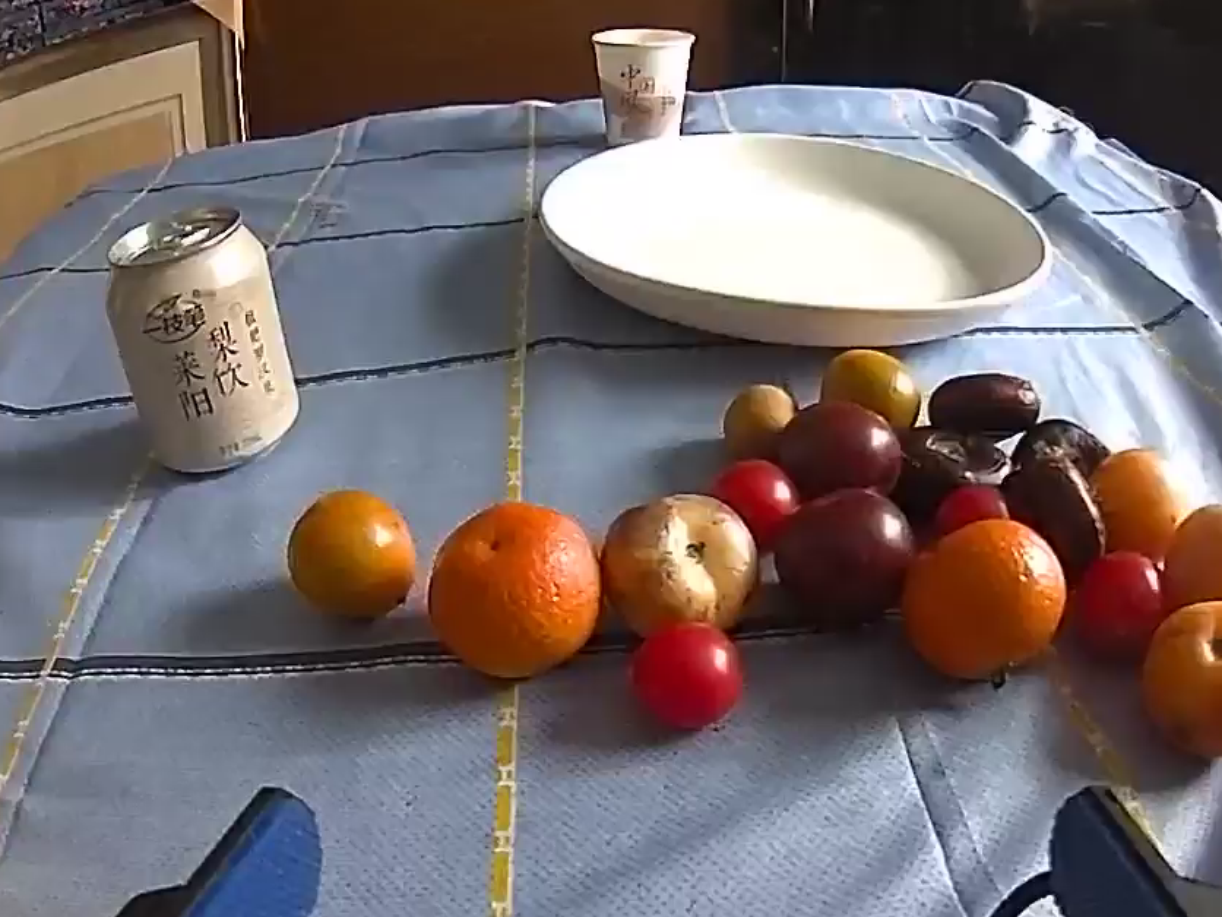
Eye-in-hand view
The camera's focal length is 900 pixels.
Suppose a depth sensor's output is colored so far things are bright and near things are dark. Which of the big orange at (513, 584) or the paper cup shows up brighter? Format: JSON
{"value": "the paper cup"}

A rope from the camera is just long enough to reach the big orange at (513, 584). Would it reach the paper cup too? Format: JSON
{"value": "no"}

